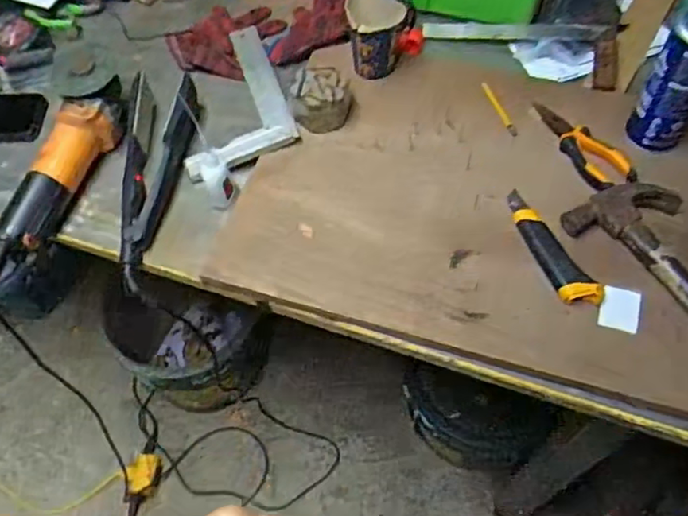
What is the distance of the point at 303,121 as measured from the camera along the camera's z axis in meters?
0.821

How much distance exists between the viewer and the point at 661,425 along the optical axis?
2.052ft

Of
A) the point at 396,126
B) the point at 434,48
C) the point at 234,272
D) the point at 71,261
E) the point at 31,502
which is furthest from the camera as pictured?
the point at 71,261

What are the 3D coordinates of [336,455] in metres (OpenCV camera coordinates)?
(-0.016, 0.424, 1.331)

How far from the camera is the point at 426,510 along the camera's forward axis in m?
1.278

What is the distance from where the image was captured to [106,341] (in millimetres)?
1446

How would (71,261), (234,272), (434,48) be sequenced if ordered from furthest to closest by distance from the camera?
(71,261) → (434,48) → (234,272)

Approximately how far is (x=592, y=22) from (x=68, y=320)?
4.039ft

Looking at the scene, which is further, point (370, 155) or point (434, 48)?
point (434, 48)

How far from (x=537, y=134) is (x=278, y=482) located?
903 millimetres

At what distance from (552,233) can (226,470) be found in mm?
907

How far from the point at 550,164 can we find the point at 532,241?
0.106m

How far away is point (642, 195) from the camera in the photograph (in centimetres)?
70.2

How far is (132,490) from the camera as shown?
127.5cm

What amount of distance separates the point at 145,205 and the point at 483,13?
0.550 metres

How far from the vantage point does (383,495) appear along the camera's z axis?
4.303ft

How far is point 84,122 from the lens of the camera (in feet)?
2.575

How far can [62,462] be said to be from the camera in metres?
1.355

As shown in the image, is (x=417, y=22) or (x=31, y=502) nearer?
(x=417, y=22)

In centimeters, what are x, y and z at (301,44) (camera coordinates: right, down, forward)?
(-6.0, -30.4, 90.8)

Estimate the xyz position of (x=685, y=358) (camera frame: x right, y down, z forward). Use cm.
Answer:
(36.1, 10.6, 66.8)

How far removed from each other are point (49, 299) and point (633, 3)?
1312 mm
